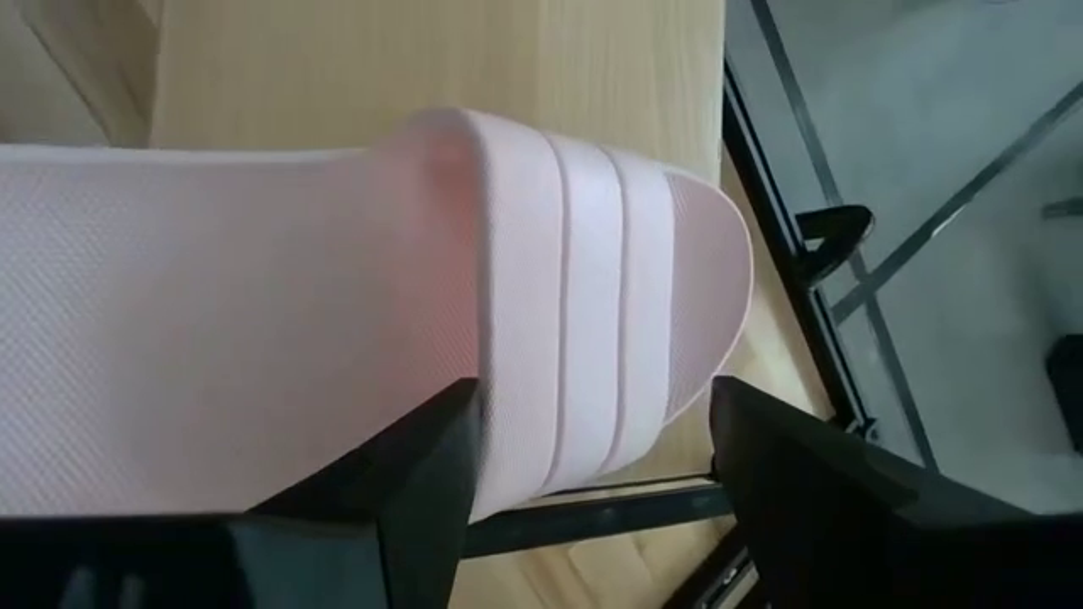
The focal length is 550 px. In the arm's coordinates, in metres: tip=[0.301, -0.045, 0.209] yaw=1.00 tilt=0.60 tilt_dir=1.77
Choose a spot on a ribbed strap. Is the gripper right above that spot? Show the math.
Ribbed strap: at (508, 389)
Going straight down, the gripper lands at: (575, 394)
Offset right in the image ≈ -0.018 m
Offset up in the image ≈ 0.002 m
Image right, in the arm's axes = (cos(yaw), sin(yaw)) = (cos(1.00), sin(1.00)) = (0.540, 0.841)
Image up, in the arm's axes = (-sin(yaw), cos(yaw)) = (-0.841, 0.540)
Move = offset right × image right + offset up × image up = -0.018 × (0.540, 0.841) + 0.002 × (-0.841, 0.540) = (-0.011, -0.014) m
Goal = tip + move = (0.301, -0.045) + (-0.011, -0.014) = (0.290, -0.059) m
Distance to move = √((-0.011)² + (-0.014)²) = 0.018 m
Lined up (within 0.02 m)? 0.018 < 0.02, so yes
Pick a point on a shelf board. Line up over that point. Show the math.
Shelf board: at (339, 68)
Going straight down, the gripper lands at: (575, 394)
Offset right in the image ≈ -0.045 m
Offset up in the image ≈ 0.090 m
Image right, in the arm's axes = (cos(yaw), sin(yaw)) = (cos(1.00), sin(1.00)) = (0.540, 0.841)
Image up, in the arm's axes = (-sin(yaw), cos(yaw)) = (-0.841, 0.540)
Move = offset right × image right + offset up × image up = -0.045 × (0.540, 0.841) + 0.090 × (-0.841, 0.540) = (-0.100, 0.011) m
Goal = tip + move = (0.301, -0.045) + (-0.100, 0.011) = (0.201, -0.034) m
Distance to move = √((-0.100)² + 0.011²) = 0.101 m
Lined up before the move (within 0.02 m)? 0.101 ≥ 0.02, so no
